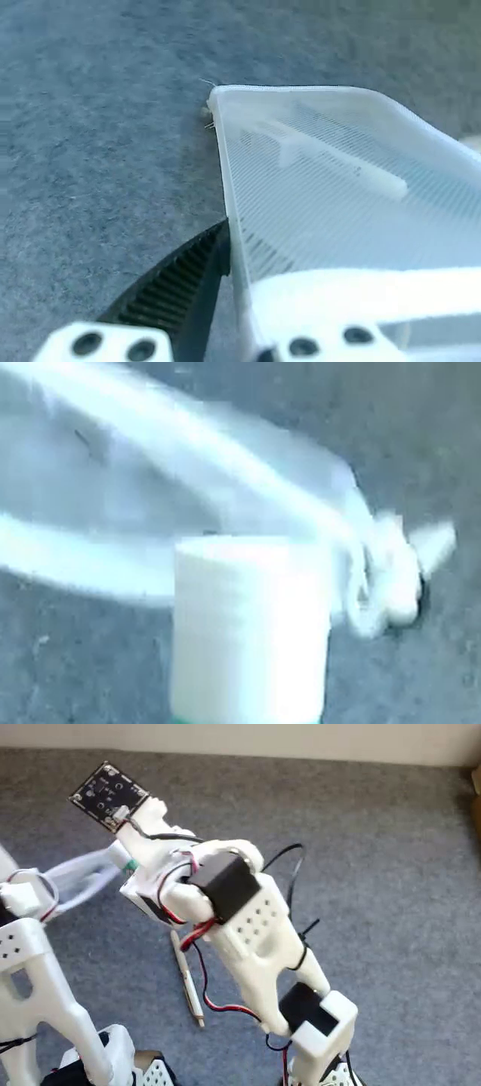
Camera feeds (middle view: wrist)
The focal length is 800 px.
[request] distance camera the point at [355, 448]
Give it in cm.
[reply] The depth is 37.9 cm.
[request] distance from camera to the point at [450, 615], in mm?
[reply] Looks like 351 mm.
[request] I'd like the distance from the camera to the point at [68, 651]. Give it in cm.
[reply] It's 33.5 cm away.
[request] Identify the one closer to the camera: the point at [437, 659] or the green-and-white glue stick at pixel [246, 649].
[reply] I'd say the green-and-white glue stick at pixel [246, 649].
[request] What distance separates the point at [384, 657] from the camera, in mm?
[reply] It's 342 mm away.
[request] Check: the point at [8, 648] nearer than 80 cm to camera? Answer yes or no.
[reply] Yes.
